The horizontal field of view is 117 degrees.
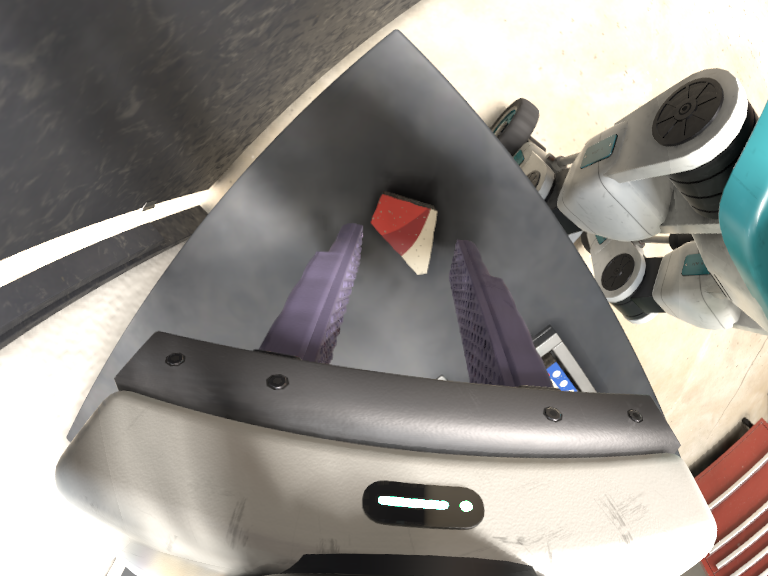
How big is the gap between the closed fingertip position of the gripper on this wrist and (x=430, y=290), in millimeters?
60

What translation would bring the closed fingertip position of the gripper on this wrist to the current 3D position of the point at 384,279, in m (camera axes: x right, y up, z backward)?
(-0.012, -0.014, -0.051)

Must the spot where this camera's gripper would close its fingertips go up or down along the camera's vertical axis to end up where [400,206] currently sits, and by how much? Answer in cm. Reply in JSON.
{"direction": "up", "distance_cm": 2.8}

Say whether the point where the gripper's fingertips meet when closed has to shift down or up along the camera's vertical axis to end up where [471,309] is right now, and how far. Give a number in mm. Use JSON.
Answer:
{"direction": "down", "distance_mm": 29}

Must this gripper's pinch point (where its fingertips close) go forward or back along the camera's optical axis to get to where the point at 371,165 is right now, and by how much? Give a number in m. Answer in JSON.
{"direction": "forward", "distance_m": 0.024}

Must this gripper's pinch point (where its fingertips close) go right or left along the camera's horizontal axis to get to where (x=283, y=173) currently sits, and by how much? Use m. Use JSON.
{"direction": "left", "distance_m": 0.079}

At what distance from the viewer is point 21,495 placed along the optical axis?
254mm

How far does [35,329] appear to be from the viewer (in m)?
0.41

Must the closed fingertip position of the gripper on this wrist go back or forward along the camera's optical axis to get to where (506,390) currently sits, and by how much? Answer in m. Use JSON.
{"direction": "back", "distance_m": 0.128}

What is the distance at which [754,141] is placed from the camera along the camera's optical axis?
18.8 centimetres

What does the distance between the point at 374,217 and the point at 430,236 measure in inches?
1.39

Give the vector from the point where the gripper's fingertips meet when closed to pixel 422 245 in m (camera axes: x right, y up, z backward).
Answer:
(0.010, 0.006, -0.019)

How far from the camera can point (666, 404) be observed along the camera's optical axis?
1258 mm

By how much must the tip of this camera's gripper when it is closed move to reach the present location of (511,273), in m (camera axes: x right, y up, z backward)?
(0.076, -0.010, -0.045)

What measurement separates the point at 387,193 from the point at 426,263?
0.162 feet

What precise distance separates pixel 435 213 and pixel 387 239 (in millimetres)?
33

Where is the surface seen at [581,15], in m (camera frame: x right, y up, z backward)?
(0.579, 0.799, -0.791)

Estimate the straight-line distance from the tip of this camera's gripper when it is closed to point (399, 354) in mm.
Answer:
100

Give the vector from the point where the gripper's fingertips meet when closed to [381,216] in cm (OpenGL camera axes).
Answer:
(-1.4, 2.2, -1.3)

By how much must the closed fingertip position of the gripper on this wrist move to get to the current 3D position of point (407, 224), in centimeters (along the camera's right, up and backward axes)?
(0.1, 1.8, -1.4)
